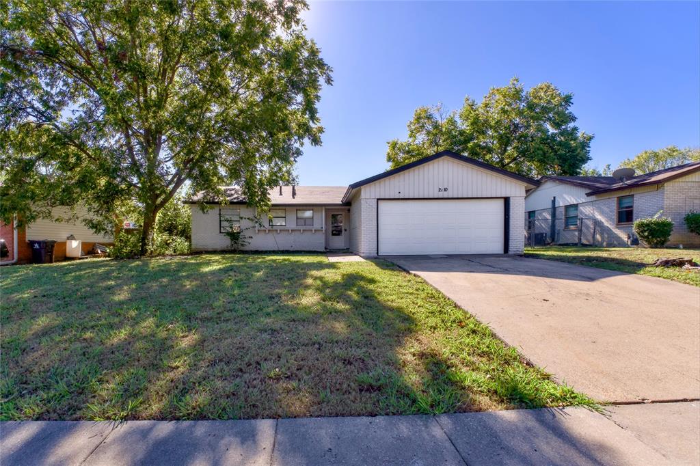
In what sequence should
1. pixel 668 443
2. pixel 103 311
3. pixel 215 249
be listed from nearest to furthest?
pixel 668 443 → pixel 103 311 → pixel 215 249

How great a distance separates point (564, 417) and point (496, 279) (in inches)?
176

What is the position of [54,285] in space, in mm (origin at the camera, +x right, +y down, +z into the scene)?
(-6005, 1076, 5844)

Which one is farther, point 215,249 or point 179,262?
point 215,249

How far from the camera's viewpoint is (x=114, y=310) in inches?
169

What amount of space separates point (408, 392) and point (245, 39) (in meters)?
12.2

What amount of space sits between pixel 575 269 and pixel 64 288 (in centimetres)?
1171

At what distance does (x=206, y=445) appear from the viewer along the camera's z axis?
185 centimetres

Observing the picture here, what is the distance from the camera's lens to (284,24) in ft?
38.0

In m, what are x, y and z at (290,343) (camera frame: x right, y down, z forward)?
(-0.66, 1.23, 3.20)

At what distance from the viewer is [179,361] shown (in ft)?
9.26

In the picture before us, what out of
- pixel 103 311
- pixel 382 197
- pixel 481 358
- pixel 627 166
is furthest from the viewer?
pixel 627 166

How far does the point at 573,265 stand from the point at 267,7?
13.8 m

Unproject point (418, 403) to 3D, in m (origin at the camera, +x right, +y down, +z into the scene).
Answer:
(0.54, 1.33, 2.25)

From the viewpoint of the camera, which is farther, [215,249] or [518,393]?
[215,249]

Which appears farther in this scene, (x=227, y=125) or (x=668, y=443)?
(x=227, y=125)

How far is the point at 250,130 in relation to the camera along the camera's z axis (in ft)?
34.3

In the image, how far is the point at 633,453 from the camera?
5.94 feet

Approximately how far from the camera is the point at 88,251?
46.9 feet

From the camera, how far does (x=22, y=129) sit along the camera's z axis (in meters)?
9.75

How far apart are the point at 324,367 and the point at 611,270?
28.0 feet

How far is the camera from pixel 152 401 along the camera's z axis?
7.44 ft

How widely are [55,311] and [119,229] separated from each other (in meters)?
11.1
